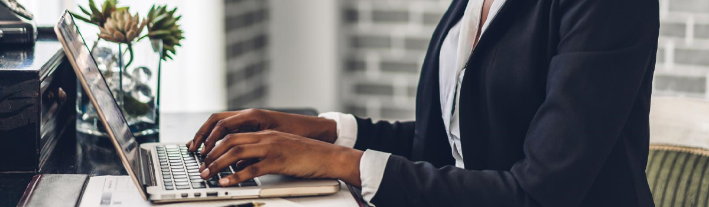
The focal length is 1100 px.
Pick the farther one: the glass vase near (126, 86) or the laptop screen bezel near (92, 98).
The more distant is the glass vase.

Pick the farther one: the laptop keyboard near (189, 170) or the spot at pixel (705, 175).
The more distant is the spot at pixel (705, 175).

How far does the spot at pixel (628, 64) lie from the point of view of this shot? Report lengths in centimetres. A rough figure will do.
127 centimetres from the camera.

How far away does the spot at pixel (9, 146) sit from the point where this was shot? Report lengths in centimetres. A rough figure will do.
Maybe 141 centimetres.

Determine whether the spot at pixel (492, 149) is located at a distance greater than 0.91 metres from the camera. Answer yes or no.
Yes

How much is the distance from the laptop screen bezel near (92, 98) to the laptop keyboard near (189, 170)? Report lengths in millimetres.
About 167 millimetres apart.

